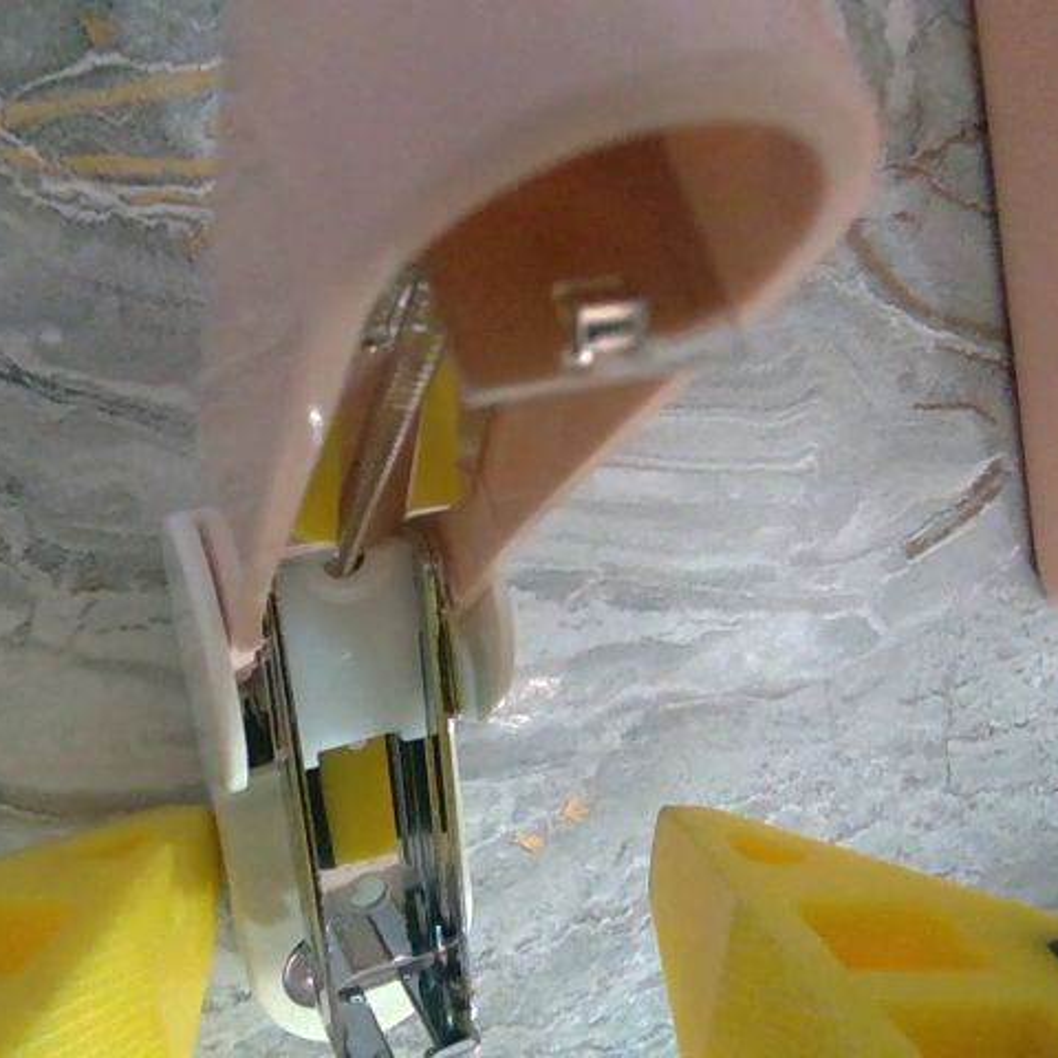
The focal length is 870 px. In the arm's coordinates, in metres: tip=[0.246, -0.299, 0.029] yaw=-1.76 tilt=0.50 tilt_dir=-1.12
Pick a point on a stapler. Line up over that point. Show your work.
Stapler: pixel (347, 728)
Where the gripper would land: (435, 855)
Gap right in the picture ≈ -0.012 m
Gap up in the picture ≈ 0.019 m
Picture right, in the arm's axes = (cos(yaw), sin(yaw)) = (cos(-1.76), sin(-1.76)) = (-0.188, -0.982)
Picture up, in the arm's axes = (-sin(yaw), cos(yaw)) = (0.982, -0.188)
Move = gap right * picture right + gap up * picture up = -0.012 * (-0.188, -0.982) + 0.019 * (0.982, -0.188) = (0.021, 0.008) m
Goal = tip + move = (0.246, -0.299) + (0.021, 0.008) = (0.267, -0.291) m
Distance to move = sqrt(0.021^2 + 0.008^2) = 0.022 m
Lined up already (within 0.02 m)? 0.022 >= 0.02, so no
